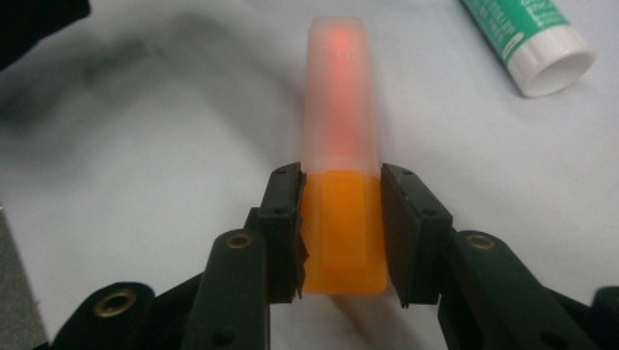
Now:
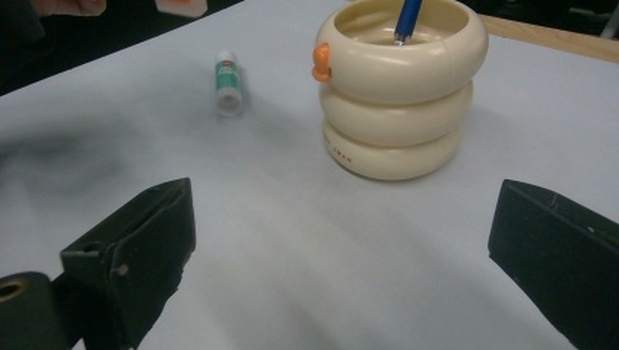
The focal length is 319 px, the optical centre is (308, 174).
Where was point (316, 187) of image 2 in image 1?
out of view
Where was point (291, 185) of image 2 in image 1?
out of view
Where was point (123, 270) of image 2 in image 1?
on the gripper
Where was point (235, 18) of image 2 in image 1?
out of view
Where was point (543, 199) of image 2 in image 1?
on the gripper
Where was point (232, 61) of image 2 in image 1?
out of view
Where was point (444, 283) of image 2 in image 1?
out of view
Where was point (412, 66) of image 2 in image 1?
out of view
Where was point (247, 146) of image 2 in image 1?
out of view
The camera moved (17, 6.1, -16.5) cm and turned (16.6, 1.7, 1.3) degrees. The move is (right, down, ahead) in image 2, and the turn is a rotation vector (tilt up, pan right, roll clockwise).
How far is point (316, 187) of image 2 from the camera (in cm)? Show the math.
In image 1: out of view, so can't triangulate
Estimated depth ≈ 23.4 cm
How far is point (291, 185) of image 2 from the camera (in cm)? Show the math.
In image 1: out of view, so can't triangulate
Estimated depth ≈ 23.8 cm
